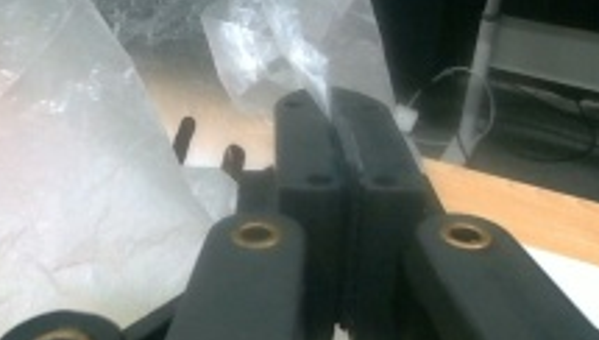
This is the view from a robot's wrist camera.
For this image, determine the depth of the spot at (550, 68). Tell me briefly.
Roughly 159.5 cm.
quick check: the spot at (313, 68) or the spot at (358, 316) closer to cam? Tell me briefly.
The spot at (358, 316) sits closer.
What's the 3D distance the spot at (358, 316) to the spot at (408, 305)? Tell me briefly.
approx 0.8 cm
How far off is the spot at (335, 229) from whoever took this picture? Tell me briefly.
Approximately 8.3 cm.
